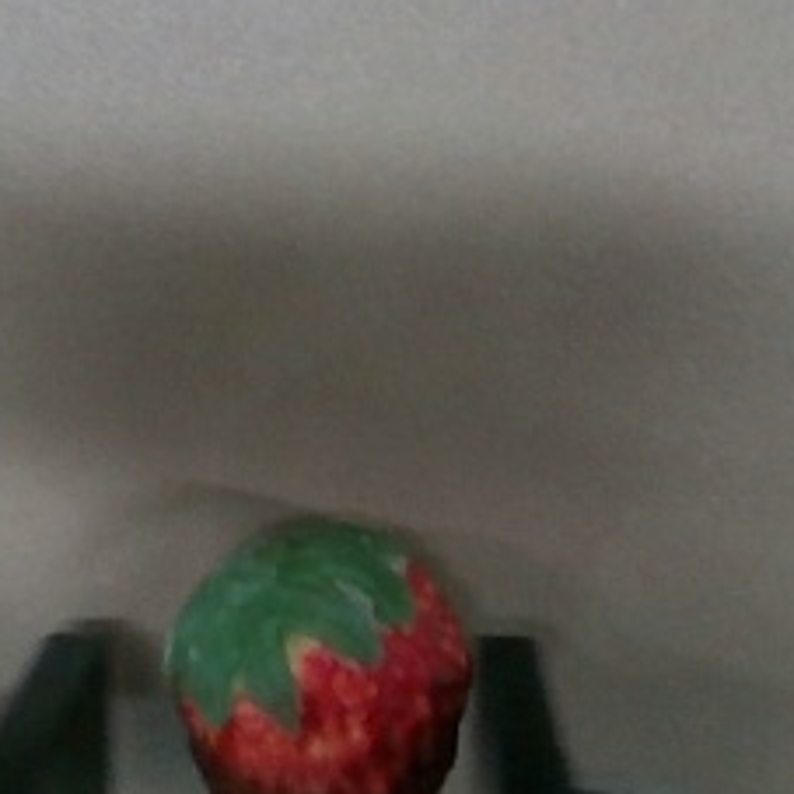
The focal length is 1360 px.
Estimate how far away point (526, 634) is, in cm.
16.1
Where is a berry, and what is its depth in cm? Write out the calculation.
Position in the image: (320, 680)
Edges: (186, 727), (462, 627)
Apparent span = √((462 − 186)² + (727 − 627)²) = 294 px
Real span ≈ 3.0 cm
Distance = focal length × real span / apparent span = 1360 × 3.0 / 294 = 13.9 cm
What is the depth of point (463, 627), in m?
0.148
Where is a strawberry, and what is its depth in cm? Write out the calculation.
Position in the image: (292, 606)
Edges: (186, 725), (467, 627)
Apparent span = √((467 − 186)² + (725 − 627)²) = 298 px
Real span ≈ 3.1 cm
Distance = focal length × real span / apparent span = 1360 × 3.1 / 298 = 14.1 cm
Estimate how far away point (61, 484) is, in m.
0.155
